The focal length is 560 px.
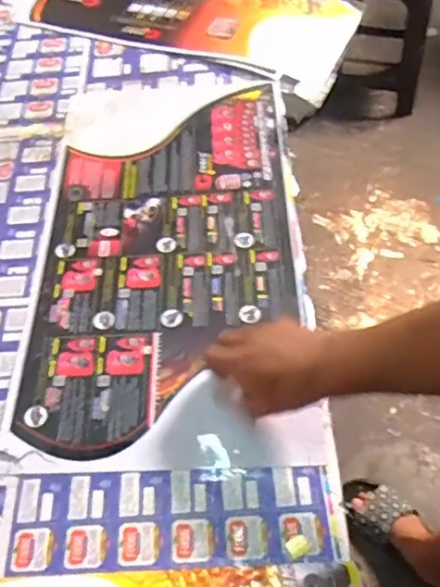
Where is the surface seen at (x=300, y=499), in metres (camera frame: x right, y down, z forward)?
(0.074, 0.190, 0.529)

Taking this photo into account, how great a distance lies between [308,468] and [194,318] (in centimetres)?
20.3

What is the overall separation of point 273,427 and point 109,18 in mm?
821

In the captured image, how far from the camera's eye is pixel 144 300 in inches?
25.91

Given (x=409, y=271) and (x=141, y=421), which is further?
(x=409, y=271)

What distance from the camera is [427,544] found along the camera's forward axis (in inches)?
42.21

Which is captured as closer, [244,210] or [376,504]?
[244,210]

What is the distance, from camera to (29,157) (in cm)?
80.6

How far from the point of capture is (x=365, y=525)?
1178mm

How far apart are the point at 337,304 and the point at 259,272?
0.908 metres

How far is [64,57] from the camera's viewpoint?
95.2 cm

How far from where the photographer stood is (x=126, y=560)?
1.655ft

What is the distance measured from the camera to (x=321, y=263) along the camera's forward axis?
162.9 cm

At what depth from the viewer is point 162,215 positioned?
2.406 feet

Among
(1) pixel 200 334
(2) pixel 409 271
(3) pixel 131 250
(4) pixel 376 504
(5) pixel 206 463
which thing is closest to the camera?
(5) pixel 206 463

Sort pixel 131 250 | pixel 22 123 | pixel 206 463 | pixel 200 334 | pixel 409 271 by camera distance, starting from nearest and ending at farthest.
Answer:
pixel 206 463
pixel 200 334
pixel 131 250
pixel 22 123
pixel 409 271

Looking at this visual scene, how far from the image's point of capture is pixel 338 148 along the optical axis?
77.00 inches

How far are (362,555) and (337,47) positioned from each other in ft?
3.303

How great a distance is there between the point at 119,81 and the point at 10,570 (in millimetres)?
708

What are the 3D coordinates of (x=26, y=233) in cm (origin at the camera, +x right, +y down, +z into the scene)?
(-25.5, -7.9, 73.2)

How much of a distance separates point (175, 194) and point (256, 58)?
30.1 cm

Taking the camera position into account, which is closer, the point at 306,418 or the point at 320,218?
the point at 306,418

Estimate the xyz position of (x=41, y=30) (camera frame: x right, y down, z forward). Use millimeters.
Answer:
(-326, -481, 1002)
